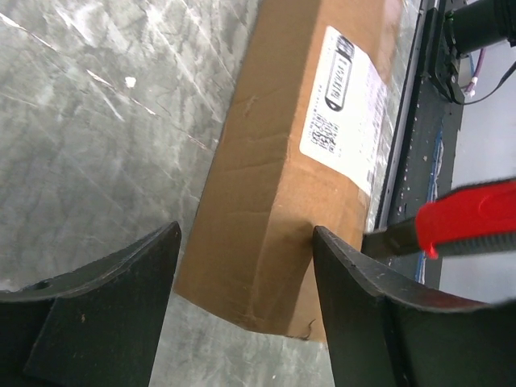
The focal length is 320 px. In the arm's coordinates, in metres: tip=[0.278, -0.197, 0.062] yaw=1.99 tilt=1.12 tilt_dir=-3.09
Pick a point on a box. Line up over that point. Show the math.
Box: at (291, 171)
Where the gripper would land: (244, 233)
Offset right in the image ≈ 0.012 m
Offset up in the image ≈ 0.027 m
Image right, in the arm's axes = (cos(yaw), sin(yaw)) = (cos(1.99), sin(1.99)) = (-0.407, 0.913)
Image up, in the arm's axes = (-sin(yaw), cos(yaw)) = (-0.913, -0.407)
Move = offset right × image right + offset up × image up = 0.012 × (-0.407, 0.913) + 0.027 × (-0.913, -0.407) = (-0.030, 0.000) m
Target = tip + move = (0.278, -0.197) + (-0.030, 0.000) = (0.248, -0.197) m
Distance to move = √((-0.030)² + 0.000²) = 0.030 m
Already lined up (within 0.02 m)? 0.030 ≥ 0.02, so no
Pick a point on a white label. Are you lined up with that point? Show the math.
White label: at (344, 114)
Where the gripper would land: (244, 233)
Offset right in the image ≈ 0.047 m
Offset up in the image ≈ 0.061 m
Image right, in the arm's axes = (cos(yaw), sin(yaw)) = (cos(1.99), sin(1.99)) = (-0.407, 0.913)
Image up, in the arm's axes = (-sin(yaw), cos(yaw)) = (-0.913, -0.407)
Move = offset right × image right + offset up × image up = 0.047 × (-0.407, 0.913) + 0.061 × (-0.913, -0.407) = (-0.075, 0.018) m
Target = tip + move = (0.278, -0.197) + (-0.075, 0.018) = (0.203, -0.179) m
Distance to move = √((-0.075)² + 0.018²) = 0.077 m
Lined up (within 0.02 m)? 0.077 ≥ 0.02, so no
